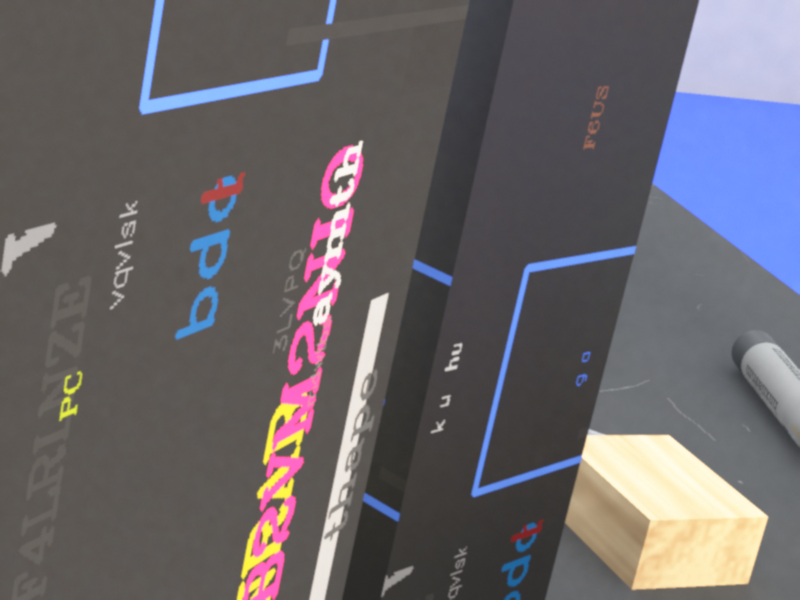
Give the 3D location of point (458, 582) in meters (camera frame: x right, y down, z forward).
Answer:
(0.013, 0.064, 0.386)

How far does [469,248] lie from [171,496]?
0.362 feet

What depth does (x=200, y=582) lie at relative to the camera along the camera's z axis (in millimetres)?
267

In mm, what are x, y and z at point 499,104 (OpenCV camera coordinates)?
(19, -38, 331)

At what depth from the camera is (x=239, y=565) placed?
27.8 cm

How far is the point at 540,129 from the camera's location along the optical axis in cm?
34.4

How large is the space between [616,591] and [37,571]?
0.274 m

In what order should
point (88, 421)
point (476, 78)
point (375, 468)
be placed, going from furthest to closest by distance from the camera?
1. point (375, 468)
2. point (476, 78)
3. point (88, 421)

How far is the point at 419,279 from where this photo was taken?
34.6cm

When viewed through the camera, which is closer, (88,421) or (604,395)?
(88,421)

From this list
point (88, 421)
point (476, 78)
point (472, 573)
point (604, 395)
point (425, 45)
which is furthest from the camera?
point (604, 395)

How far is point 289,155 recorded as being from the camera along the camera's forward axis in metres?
0.248

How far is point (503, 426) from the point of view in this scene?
375 mm

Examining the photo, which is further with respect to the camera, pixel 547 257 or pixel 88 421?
pixel 547 257

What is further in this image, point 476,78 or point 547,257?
point 547,257

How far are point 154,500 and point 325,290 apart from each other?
4.8cm

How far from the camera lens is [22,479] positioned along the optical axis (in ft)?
0.697

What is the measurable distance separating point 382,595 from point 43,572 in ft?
0.489

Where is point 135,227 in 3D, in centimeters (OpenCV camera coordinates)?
(-3.4, -0.9, 21.7)

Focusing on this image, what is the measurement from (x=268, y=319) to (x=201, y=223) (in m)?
0.031

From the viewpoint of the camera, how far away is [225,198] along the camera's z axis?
235 mm

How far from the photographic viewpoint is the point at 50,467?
0.713 ft

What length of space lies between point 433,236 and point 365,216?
6.5cm
